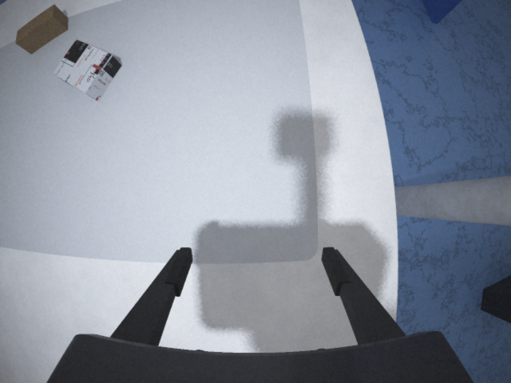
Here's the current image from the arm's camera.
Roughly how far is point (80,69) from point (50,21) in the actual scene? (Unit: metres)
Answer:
0.121 meters.
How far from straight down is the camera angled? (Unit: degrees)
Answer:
2 deg.
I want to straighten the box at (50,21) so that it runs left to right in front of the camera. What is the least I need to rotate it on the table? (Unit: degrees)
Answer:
19 deg.
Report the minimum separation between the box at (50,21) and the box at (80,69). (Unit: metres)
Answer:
0.070 meters.
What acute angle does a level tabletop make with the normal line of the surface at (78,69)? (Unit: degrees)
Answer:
90 deg.
